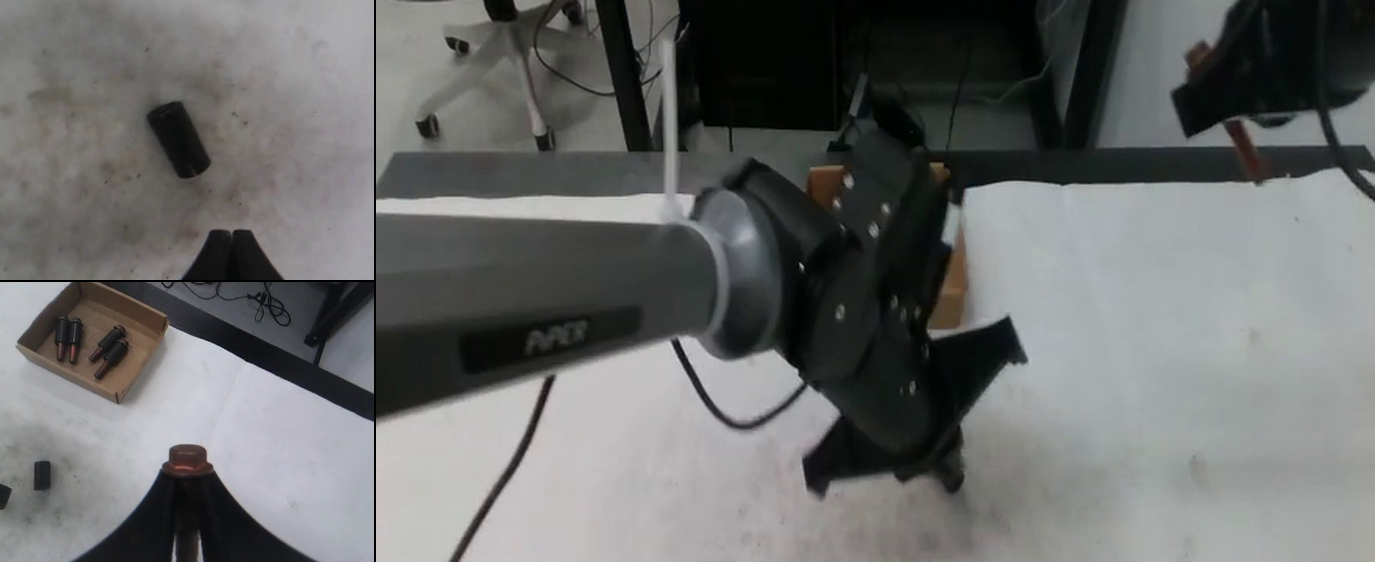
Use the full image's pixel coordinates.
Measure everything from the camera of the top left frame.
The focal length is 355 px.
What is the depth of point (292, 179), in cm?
21.6
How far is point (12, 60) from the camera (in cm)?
13.5
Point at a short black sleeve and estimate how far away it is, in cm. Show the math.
Pixel: (178, 139)
Edge pixels: (161, 105), (198, 175)
Size in pixels = √((198 − 161)² + (175 − 105)²) = 79 px
Actual size ≈ 3.6 cm
Distance from the camera = focal length × actual size / size in pixels = 355 × 3.6 / 79 = 16.2 cm
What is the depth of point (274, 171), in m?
0.21
